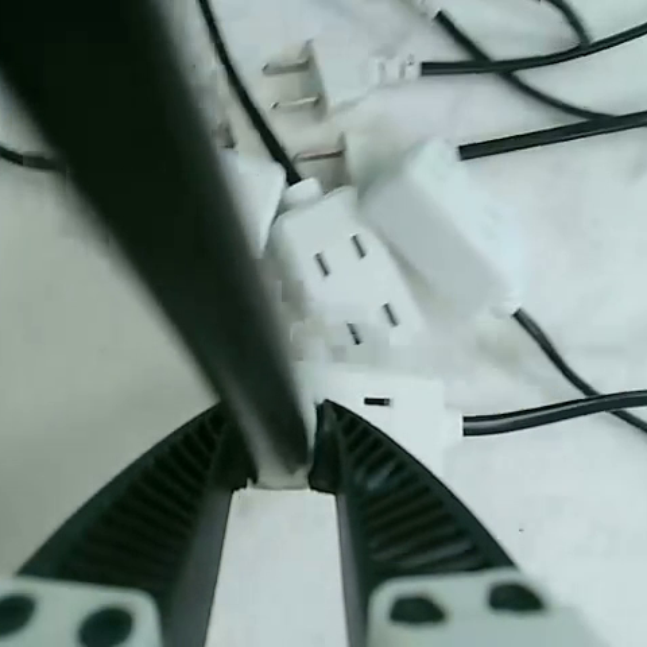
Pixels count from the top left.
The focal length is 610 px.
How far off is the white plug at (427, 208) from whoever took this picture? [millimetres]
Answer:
176 millimetres
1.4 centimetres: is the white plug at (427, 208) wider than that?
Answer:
yep
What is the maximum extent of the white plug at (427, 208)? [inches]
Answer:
2.2 inches
